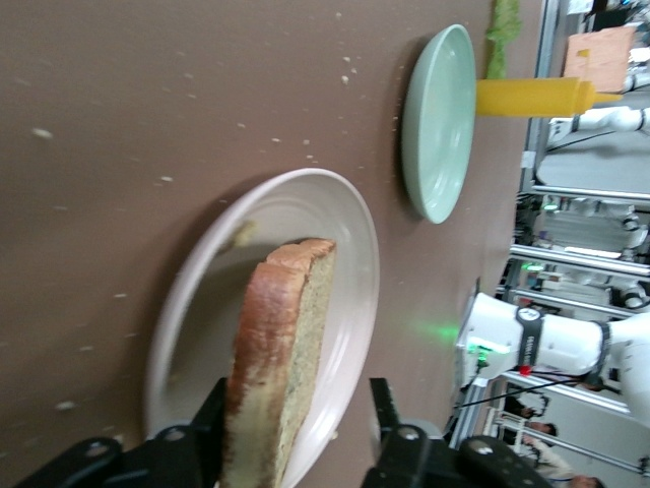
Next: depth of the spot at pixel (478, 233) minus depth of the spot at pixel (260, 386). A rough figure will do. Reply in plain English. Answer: Around 70 cm deeper.
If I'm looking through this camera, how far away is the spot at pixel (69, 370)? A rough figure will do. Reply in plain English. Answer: 14 cm or so.
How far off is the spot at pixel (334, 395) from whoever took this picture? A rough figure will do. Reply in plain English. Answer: The camera is 30 cm from the spot at pixel (334, 395).
